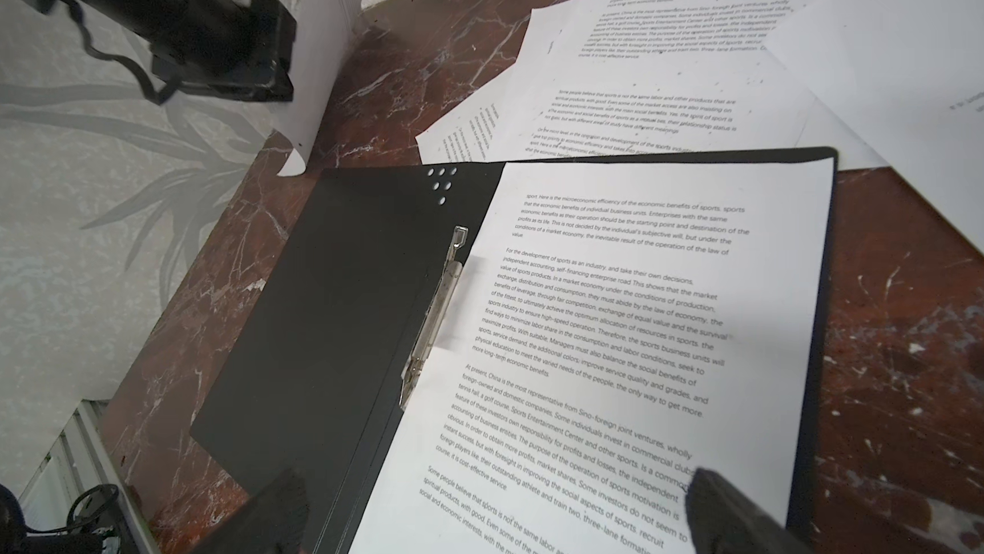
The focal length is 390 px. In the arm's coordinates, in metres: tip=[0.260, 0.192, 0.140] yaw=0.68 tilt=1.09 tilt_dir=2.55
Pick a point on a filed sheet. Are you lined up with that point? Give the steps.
Filed sheet: pixel (641, 337)
Where the gripper would land, going straight down: (618, 501)
Gap right in the image ≈ 0.026 m
Gap up in the image ≈ 0.074 m
Image right, in the arm's axes = (cos(yaw), sin(yaw)) = (cos(0.68), sin(0.68)) = (0.778, 0.629)
Image up, in the arm's axes = (-sin(yaw), cos(yaw)) = (-0.629, 0.778)
Move = gap right × image right + gap up × image up = 0.026 × (0.778, 0.629) + 0.074 × (-0.629, 0.778) = (-0.026, 0.074) m
Goal = tip + move = (0.260, 0.192) + (-0.026, 0.074) = (0.234, 0.266) m
Length of the move = √((-0.026)² + 0.074²) = 0.078 m
Lined up (within 0.02 m)? 0.078 ≥ 0.02, so no
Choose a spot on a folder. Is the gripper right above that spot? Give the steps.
Folder: pixel (345, 307)
Where the gripper would land, going straight down: (618, 501)
Gap right in the image ≈ -0.223 m
Gap up in the image ≈ 0.151 m
Image right, in the arm's axes = (cos(yaw), sin(yaw)) = (cos(0.68), sin(0.68)) = (0.778, 0.629)
Image up, in the arm's axes = (-sin(yaw), cos(yaw)) = (-0.629, 0.778)
Move = gap right × image right + gap up × image up = -0.223 × (0.778, 0.629) + 0.151 × (-0.629, 0.778) = (-0.268, -0.023) m
Goal = tip + move = (0.260, 0.192) + (-0.268, -0.023) = (-0.008, 0.169) m
Length of the move = √((-0.268)² + (-0.023)²) = 0.269 m
Lined up (within 0.02 m)? 0.269 ≥ 0.02, so no
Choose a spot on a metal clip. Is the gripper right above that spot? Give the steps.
Metal clip: pixel (433, 313)
Where the gripper would land, going straight down: (618, 501)
Gap right in the image ≈ -0.102 m
Gap up in the image ≈ 0.108 m
Image right, in the arm's axes = (cos(yaw), sin(yaw)) = (cos(0.68), sin(0.68)) = (0.778, 0.629)
Image up, in the arm's axes = (-sin(yaw), cos(yaw)) = (-0.629, 0.778)
Move = gap right × image right + gap up × image up = -0.102 × (0.778, 0.629) + 0.108 × (-0.629, 0.778) = (-0.147, 0.020) m
Goal = tip + move = (0.260, 0.192) + (-0.147, 0.020) = (0.113, 0.212) m
Length of the move = √((-0.147)² + 0.020²) = 0.148 m
Lined up (within 0.02 m)? 0.148 ≥ 0.02, so no
